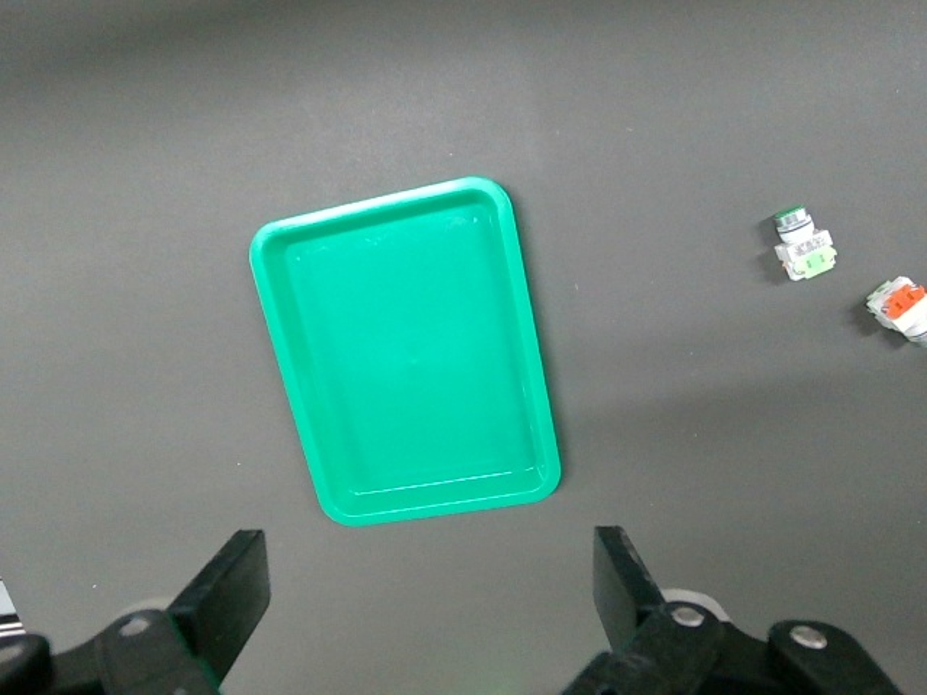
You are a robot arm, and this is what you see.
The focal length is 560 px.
Query: How far ahead, along the approach direction, is the green tray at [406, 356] from the gripper fingers? Answer in a sentence.
Result: The green tray is 42.7 centimetres ahead.
Query: Is the target, the green tray, left or right of where the fingers are? Answer in a sentence.
Result: That's left.
Query: The green tray: does the gripper go up or down in its camera picture to point straight at it? Tell me briefly.
Result: In the picture, up.
